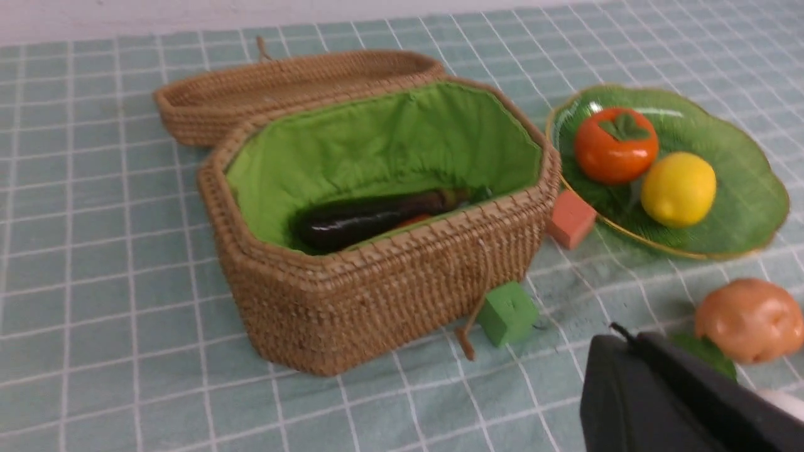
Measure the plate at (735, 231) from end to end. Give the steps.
Real size ≈ 24.9 cm
Edge pixels: (552, 110), (775, 233)
Size in the image = √((775 − 552)² + (233 − 110)²) = 255 px
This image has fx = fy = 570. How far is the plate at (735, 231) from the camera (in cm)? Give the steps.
Depth = focal length × real size ÷ size in the image = 570 × 24.9 ÷ 255 = 55.7 cm
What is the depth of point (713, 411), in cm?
8.7
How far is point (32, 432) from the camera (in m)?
0.388
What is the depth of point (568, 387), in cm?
45.5
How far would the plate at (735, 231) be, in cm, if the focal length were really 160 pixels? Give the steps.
Depth = focal length × real size ÷ size in the image = 160 × 24.9 ÷ 255 = 15.6 cm
